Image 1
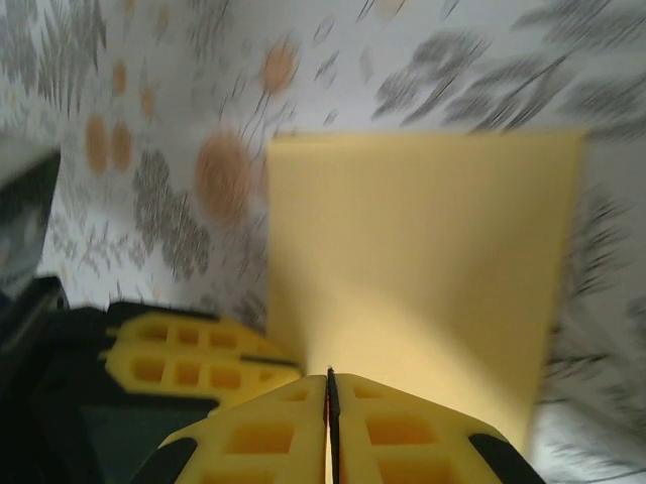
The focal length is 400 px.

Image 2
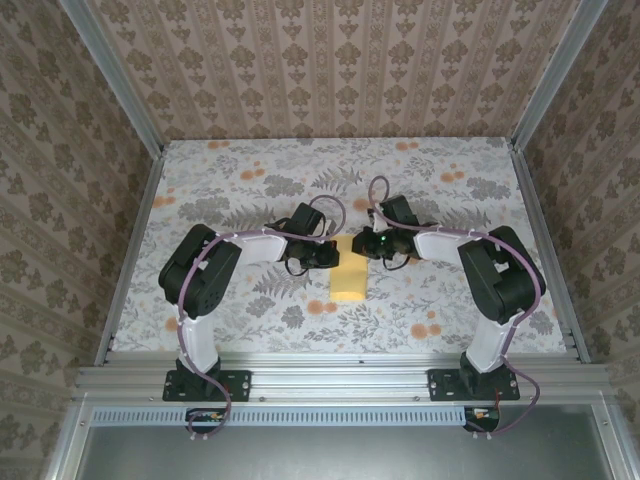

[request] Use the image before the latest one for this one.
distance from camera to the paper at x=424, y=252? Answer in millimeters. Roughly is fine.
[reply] about 109 millimetres
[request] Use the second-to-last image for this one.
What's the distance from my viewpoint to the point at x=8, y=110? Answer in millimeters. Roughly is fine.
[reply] about 417 millimetres
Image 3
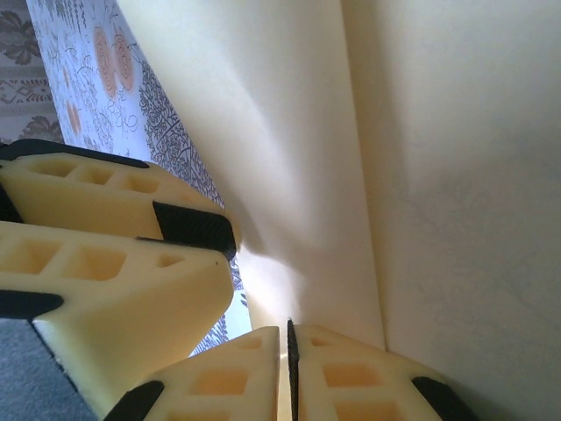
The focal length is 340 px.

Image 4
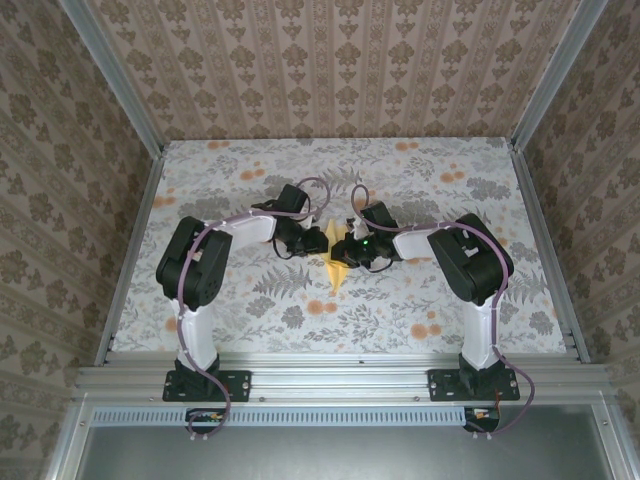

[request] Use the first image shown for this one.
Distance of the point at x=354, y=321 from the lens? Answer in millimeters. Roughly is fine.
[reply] about 128 millimetres
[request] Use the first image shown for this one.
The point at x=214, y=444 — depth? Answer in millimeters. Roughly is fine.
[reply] about 61 millimetres
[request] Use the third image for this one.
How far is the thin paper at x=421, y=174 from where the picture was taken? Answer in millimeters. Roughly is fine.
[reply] about 57 millimetres
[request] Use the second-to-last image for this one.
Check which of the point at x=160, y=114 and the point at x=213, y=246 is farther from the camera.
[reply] the point at x=160, y=114
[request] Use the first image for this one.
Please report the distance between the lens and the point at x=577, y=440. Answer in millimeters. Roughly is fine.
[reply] about 88 millimetres
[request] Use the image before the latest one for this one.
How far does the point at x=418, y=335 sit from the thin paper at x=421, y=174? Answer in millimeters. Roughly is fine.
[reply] about 32 millimetres
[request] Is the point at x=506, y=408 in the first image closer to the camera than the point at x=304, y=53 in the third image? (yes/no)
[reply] no
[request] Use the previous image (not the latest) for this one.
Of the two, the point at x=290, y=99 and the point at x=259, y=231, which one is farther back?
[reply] the point at x=259, y=231
